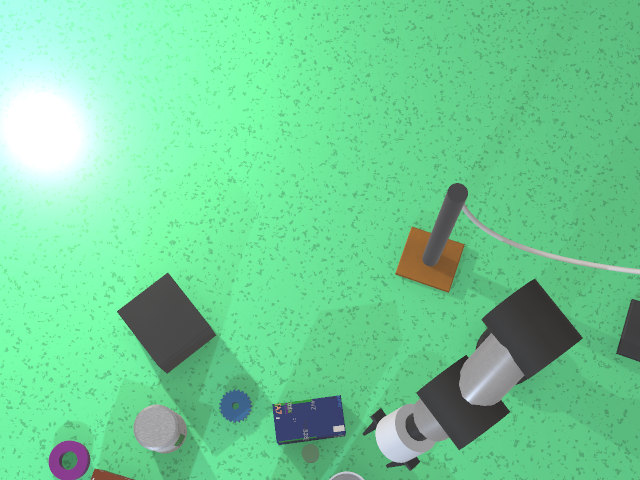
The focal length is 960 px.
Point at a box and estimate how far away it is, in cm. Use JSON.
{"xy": [309, 420], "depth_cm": 161.3}
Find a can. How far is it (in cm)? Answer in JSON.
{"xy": [160, 429], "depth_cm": 157.9}
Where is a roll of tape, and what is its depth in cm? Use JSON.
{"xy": [58, 457], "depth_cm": 165.8}
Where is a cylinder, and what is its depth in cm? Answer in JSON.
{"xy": [310, 453], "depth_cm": 162.2}
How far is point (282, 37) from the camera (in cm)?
188.8
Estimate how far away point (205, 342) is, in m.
1.718
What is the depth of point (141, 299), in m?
1.658
